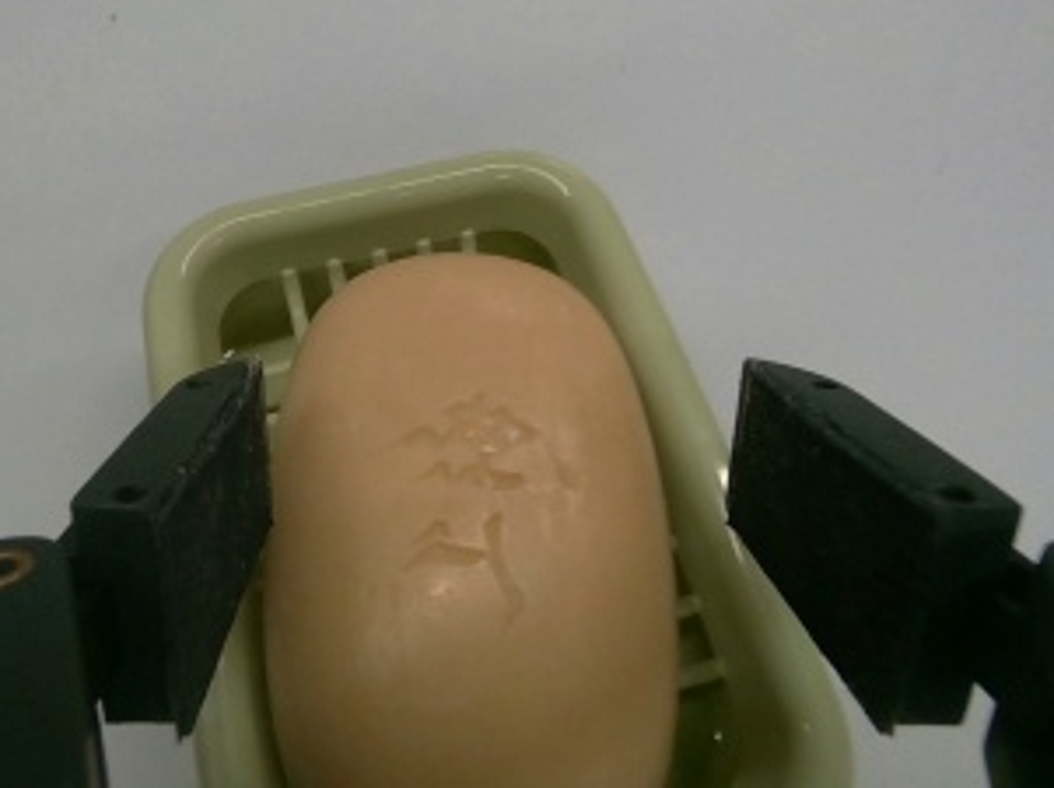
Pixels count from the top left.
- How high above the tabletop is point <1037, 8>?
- Point <1037, 8> is 0.000 meters above the tabletop.
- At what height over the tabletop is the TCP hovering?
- The fingertips are 0.035 meters off the tabletop.
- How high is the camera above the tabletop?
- The lens's height over the tabletop is 0.141 meters.
